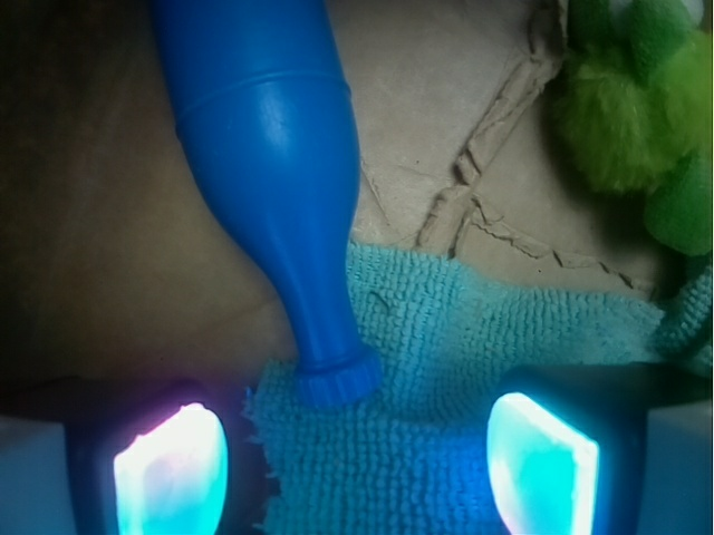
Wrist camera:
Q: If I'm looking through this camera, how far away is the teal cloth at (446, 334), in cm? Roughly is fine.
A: 8
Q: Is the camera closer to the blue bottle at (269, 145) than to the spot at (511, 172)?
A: Yes
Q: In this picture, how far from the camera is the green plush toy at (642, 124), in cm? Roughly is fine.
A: 7
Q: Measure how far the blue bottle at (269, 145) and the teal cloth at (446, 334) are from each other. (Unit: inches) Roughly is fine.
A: 2
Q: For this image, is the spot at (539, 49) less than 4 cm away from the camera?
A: No
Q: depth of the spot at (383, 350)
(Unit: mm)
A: 78
